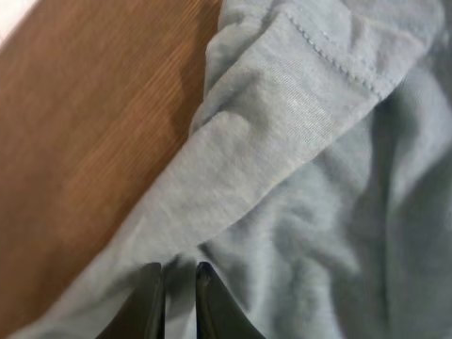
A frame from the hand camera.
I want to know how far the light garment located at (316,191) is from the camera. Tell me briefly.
Close to 95 millimetres.
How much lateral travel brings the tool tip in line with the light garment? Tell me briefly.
Roughly 43 millimetres right for the light garment.
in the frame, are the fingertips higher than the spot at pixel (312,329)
Yes.
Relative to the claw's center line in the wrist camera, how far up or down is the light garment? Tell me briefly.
24 millimetres up relative to the gripper axis.
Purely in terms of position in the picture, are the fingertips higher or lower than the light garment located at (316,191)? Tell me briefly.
In the picture, the fingertips appear lower than the light garment located at (316,191).
